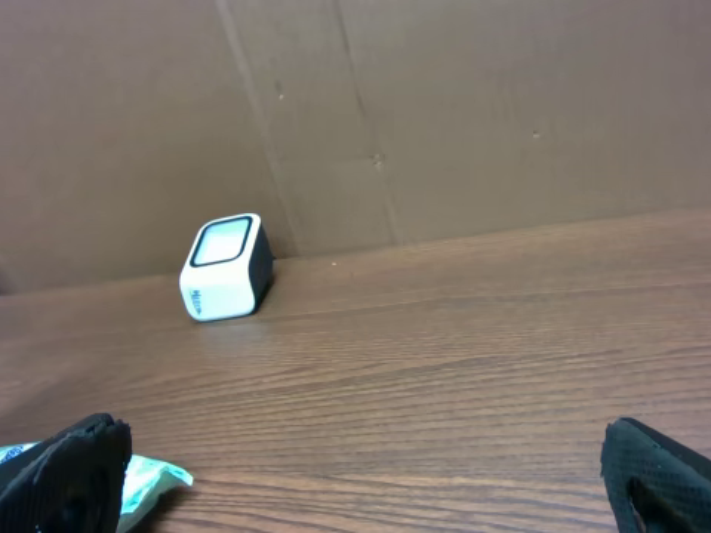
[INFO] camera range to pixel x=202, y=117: 64.8 cm
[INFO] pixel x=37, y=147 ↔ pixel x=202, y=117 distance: 30.5 cm
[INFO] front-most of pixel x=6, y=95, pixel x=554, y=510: Pixel x=554, y=510
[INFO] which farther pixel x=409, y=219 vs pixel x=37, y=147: Pixel x=37, y=147
